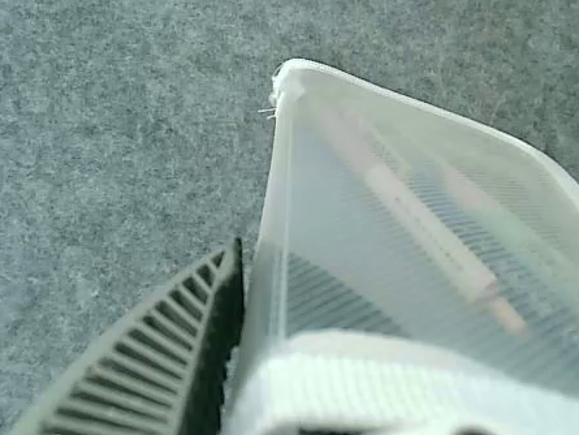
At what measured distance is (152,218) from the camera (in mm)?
252

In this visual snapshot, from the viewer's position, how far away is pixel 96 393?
81 mm

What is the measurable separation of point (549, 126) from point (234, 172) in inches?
5.69

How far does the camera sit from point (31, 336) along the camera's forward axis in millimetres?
250

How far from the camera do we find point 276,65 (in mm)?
254

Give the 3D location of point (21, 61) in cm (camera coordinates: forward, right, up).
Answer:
(24.7, -11.2, 6.5)

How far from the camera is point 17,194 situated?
0.248 metres

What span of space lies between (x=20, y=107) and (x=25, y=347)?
0.099 m

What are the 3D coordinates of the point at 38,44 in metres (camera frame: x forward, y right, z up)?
(0.248, -0.105, 0.072)

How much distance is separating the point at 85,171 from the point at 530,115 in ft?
0.649

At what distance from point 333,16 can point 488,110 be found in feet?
0.268

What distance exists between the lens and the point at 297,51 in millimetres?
255

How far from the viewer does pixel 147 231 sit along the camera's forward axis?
25.2 centimetres

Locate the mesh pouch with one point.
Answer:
(329,192)

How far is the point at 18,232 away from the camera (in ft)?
0.816
